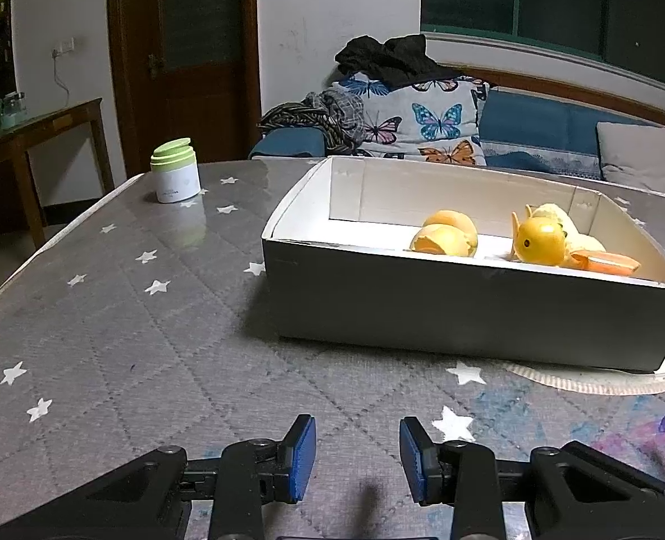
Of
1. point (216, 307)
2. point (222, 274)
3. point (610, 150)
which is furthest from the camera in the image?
point (610, 150)

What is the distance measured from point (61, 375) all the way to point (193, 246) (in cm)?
19.6

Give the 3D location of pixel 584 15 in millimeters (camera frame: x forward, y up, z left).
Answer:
(2096, 1835, -1657)

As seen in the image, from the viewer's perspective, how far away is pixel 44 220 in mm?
2471

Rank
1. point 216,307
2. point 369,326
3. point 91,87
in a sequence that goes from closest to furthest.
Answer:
point 369,326, point 216,307, point 91,87

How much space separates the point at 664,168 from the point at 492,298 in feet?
7.06

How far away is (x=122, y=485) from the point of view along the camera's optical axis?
0.241ft

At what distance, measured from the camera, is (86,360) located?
263 millimetres

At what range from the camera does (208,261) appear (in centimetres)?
38.0

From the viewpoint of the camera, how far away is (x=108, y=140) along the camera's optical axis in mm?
2187

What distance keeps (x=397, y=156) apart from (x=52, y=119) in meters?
1.72

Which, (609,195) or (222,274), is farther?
(609,195)

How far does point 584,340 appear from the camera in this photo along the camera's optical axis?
229mm

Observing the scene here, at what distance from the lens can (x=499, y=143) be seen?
1.84 m

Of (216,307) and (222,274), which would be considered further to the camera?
(222,274)

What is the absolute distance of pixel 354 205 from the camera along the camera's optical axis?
416 millimetres

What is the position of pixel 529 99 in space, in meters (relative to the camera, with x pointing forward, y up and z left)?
(1.768, 0.867, -0.936)

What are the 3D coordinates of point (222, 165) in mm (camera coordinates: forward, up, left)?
(681, 181, 187)

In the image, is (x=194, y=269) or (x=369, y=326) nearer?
(x=369, y=326)

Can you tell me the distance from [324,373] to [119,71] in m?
2.44

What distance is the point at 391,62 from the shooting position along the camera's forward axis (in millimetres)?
1652

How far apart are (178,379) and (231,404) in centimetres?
4.5

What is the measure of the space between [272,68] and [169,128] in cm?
79.2
